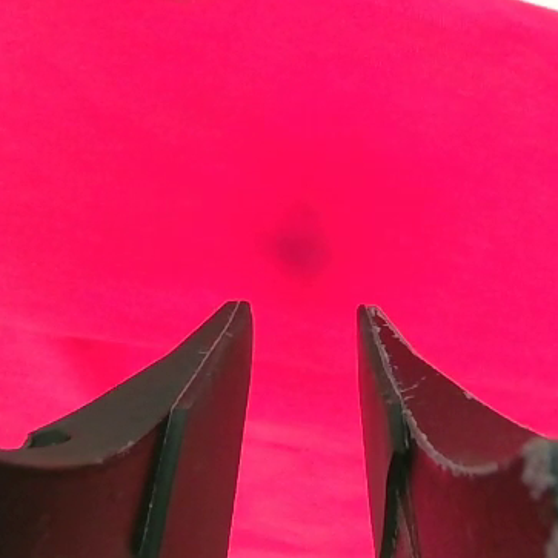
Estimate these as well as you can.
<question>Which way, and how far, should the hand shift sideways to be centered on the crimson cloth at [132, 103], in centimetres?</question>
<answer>left by 4.4</answer>
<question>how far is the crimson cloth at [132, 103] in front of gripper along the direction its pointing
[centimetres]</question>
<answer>4.4</answer>
